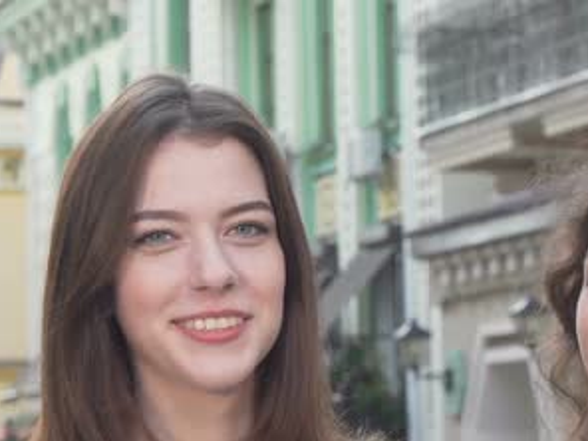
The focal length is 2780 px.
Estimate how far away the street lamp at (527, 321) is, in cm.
1645.3
